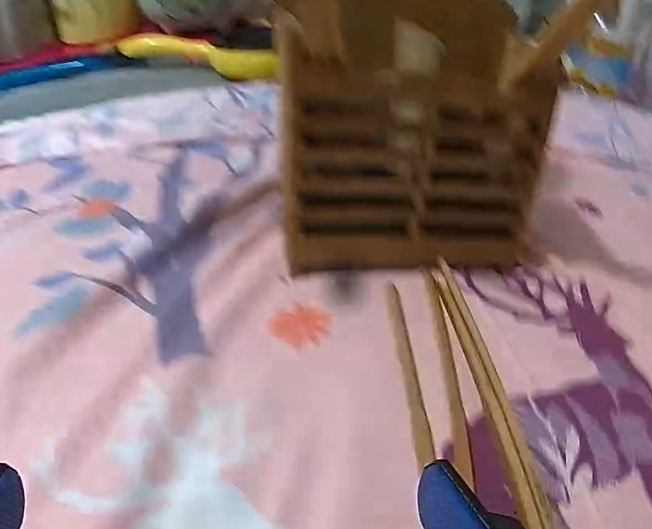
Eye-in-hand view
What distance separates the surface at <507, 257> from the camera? 0.292 meters
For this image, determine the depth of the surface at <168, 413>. 0.193 meters
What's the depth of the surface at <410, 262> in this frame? 0.287 meters
